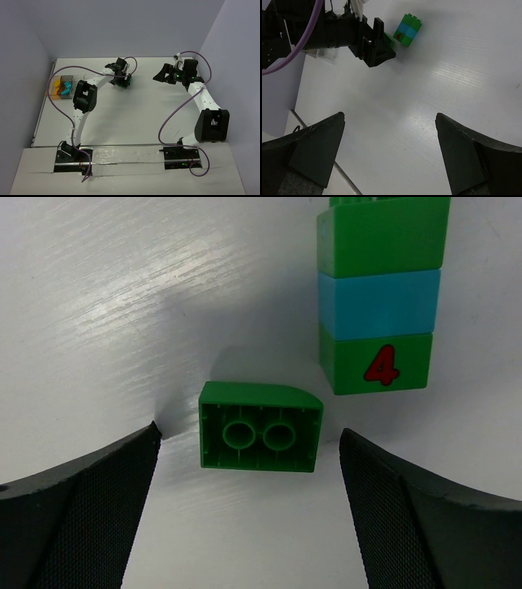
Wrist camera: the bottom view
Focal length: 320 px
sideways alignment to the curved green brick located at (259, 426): Right 0.006 m.
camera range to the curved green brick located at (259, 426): 0.130 m.
